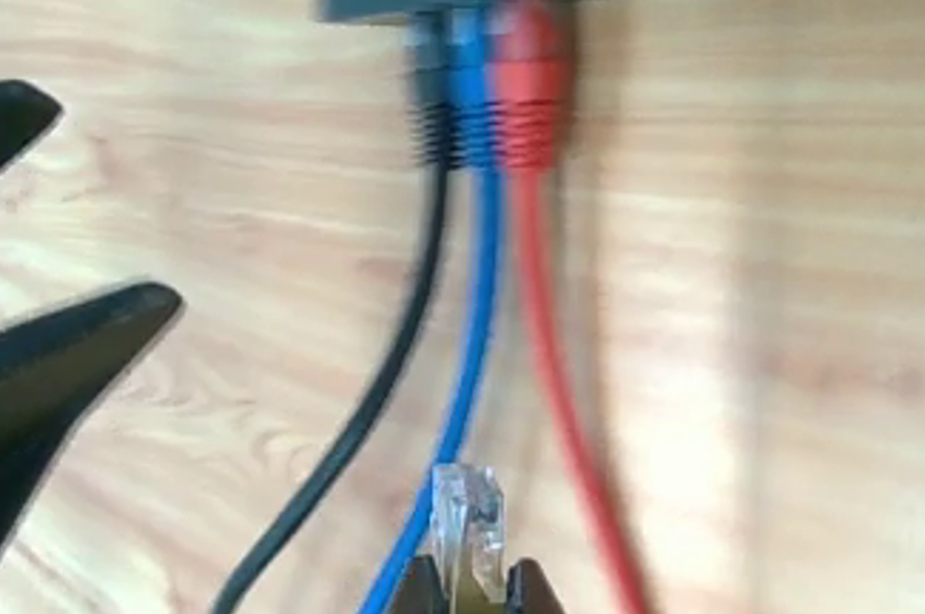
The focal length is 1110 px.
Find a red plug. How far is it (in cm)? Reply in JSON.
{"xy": [527, 46], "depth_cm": 21.9}
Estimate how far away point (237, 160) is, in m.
0.345
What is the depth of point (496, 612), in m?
0.119
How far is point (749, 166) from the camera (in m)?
0.205
